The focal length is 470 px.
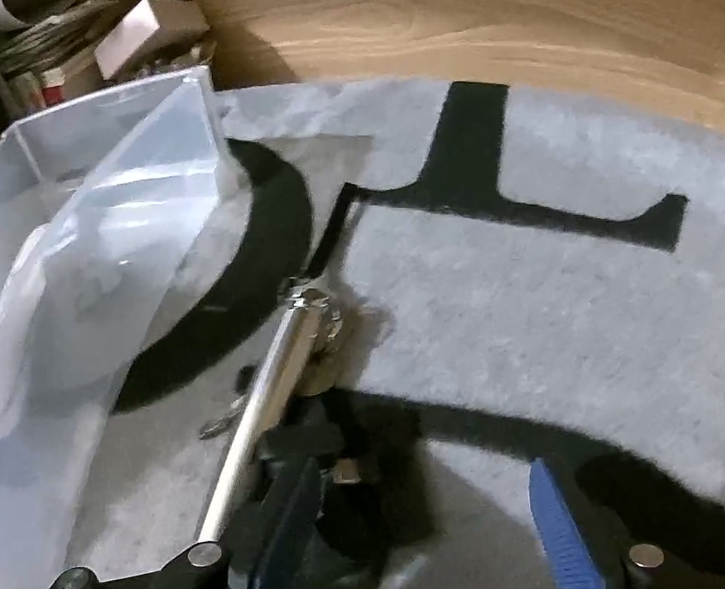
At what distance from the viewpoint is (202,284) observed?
20.8 cm

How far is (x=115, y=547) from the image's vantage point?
0.422 feet

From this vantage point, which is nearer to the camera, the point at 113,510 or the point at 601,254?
the point at 113,510

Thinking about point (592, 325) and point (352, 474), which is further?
point (592, 325)

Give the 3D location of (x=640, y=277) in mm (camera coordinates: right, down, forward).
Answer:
(119, -10, 178)

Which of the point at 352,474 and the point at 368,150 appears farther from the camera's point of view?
the point at 368,150

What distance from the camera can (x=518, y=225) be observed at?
20.8cm

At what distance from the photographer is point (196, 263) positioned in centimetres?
21.9

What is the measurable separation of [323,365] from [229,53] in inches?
13.23

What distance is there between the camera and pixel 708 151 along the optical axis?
208 millimetres

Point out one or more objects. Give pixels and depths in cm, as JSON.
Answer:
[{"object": "silver rod", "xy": [265, 410], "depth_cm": 14.2}]

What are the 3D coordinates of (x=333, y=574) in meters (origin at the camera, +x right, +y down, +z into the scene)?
(-0.011, 0.080, 0.118)

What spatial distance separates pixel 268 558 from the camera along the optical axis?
71mm

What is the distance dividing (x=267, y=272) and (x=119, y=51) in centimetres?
26.7

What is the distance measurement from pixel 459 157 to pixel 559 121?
7.3 centimetres

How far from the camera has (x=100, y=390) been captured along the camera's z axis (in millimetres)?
174

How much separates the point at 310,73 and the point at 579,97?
221 millimetres

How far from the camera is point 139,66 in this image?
0.32 meters
